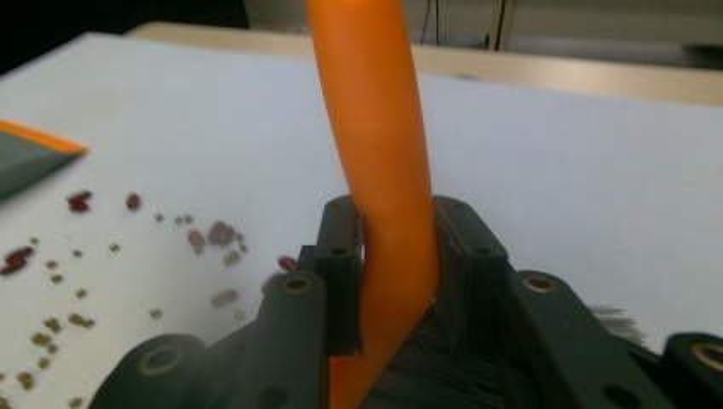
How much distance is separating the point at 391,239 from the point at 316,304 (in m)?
0.029

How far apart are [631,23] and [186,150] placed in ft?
4.422

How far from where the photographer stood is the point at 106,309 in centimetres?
21.3

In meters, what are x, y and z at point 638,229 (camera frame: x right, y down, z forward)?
(0.161, 0.015, 0.213)

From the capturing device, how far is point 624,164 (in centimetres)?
24.9

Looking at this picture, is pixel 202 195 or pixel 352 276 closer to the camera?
pixel 352 276

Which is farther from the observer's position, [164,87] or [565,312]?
[164,87]

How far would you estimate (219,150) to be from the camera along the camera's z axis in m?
0.309

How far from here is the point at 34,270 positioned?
0.786 feet

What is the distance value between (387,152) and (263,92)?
0.320 m

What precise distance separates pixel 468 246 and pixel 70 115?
45.4cm

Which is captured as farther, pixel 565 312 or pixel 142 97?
pixel 142 97

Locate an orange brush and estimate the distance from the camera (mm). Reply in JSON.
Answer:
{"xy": [375, 103], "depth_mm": 82}

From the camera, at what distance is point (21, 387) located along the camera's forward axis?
18.6cm

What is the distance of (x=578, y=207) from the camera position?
0.229 m

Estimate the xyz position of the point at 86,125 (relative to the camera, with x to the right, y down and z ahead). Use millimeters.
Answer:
(-271, -77, 363)

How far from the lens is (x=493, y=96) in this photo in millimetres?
323

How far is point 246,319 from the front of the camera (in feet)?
0.653
